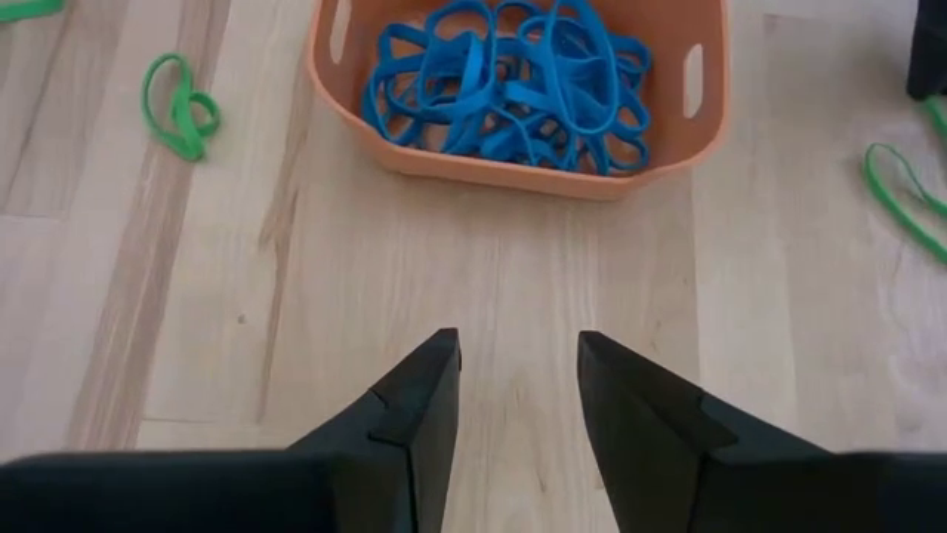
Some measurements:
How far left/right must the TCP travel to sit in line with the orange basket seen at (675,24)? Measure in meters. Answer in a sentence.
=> I need to move sideways to line up with the orange basket seen at (675,24), and the move is 0.079 meters right.
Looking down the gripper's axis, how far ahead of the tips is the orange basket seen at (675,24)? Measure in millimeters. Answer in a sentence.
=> The approach-axis offset between the TCP and the orange basket seen at (675,24) is 143 millimeters.
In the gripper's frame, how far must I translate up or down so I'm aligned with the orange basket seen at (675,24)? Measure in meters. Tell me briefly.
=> Go 0.083 meters up.
